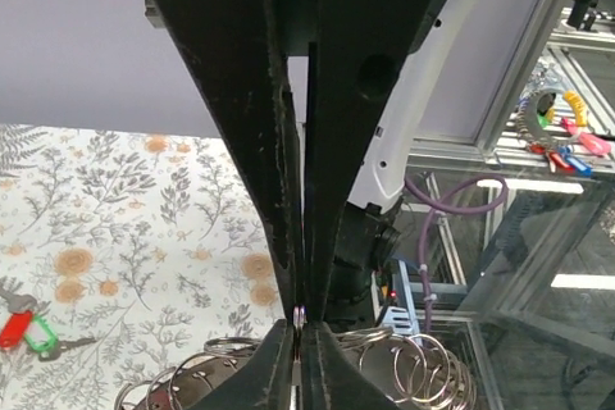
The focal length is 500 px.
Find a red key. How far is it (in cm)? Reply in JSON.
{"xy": [17, 326], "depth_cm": 47.7}
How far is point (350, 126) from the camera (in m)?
0.10
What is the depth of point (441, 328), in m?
0.54
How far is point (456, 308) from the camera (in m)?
0.57
